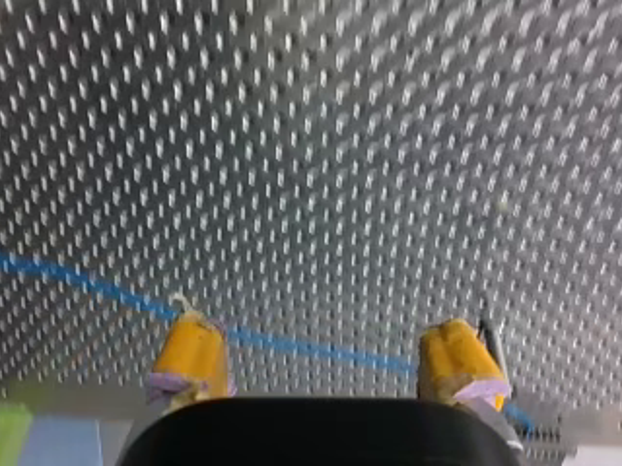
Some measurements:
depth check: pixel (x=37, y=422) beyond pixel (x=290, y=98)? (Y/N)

Y

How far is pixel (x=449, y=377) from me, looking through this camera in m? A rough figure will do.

0.11 metres

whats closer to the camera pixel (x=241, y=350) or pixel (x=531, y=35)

pixel (x=531, y=35)

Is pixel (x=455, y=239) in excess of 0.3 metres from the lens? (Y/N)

Y

